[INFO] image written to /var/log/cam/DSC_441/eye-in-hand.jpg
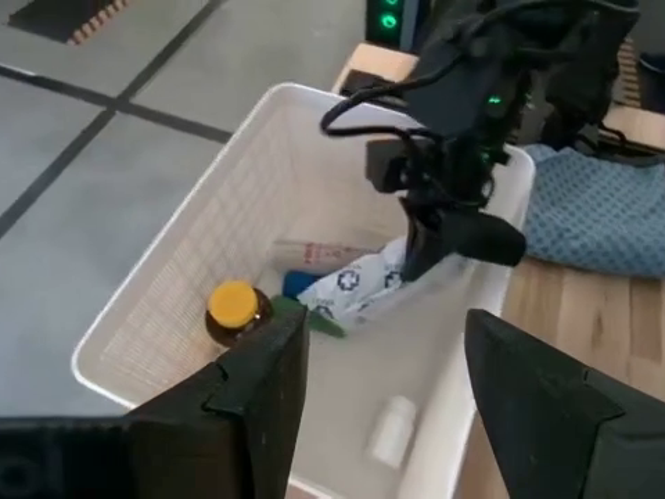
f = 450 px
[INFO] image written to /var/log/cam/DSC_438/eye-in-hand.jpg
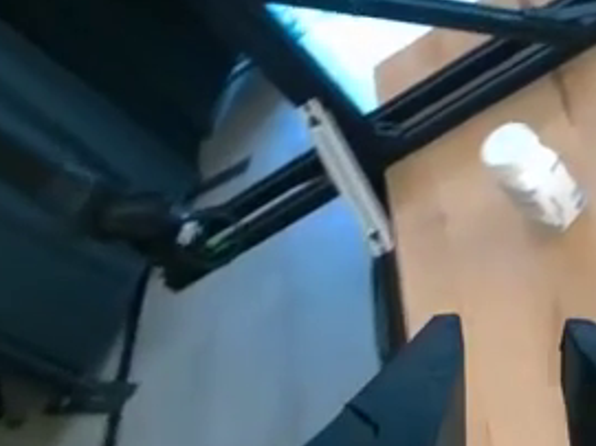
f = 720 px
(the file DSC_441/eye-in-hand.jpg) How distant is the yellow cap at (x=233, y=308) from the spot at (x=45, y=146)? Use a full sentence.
The distance separating the spot at (x=45, y=146) and the yellow cap at (x=233, y=308) is roughly 188.9 centimetres.
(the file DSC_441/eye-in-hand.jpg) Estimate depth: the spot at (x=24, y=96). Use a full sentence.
The distance between the camera and the spot at (x=24, y=96) comes out to 208.1 centimetres.
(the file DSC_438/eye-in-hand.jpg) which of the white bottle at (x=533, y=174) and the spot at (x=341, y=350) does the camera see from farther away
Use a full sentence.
Depth comparison of the white bottle at (x=533, y=174) and the spot at (x=341, y=350): the farther is the spot at (x=341, y=350).
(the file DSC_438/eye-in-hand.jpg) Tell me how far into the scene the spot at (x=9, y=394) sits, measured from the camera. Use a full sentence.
As far as I can tell, the spot at (x=9, y=394) is 273.8 centimetres from the camera.
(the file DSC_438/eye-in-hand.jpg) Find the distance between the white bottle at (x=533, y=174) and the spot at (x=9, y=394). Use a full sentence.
The straight-line distance between the white bottle at (x=533, y=174) and the spot at (x=9, y=394) is 260.1 centimetres.
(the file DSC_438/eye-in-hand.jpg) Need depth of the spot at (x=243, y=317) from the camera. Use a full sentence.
Seen from the camera, the spot at (x=243, y=317) lies at a depth of 225.2 centimetres.
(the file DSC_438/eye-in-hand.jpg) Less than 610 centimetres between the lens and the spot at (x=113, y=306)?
yes
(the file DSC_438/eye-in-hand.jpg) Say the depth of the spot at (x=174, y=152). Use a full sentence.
The camera sees the spot at (x=174, y=152) at a depth of 297.3 centimetres.
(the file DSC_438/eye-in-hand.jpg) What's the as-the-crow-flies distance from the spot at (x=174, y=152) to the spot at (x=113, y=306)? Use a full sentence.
Measured point to point, the spot at (x=174, y=152) and the spot at (x=113, y=306) are 65.2 centimetres apart.
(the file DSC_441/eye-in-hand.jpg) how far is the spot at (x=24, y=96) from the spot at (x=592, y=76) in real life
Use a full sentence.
Measured point to point, the spot at (x=592, y=76) and the spot at (x=24, y=96) are 233.9 centimetres apart.
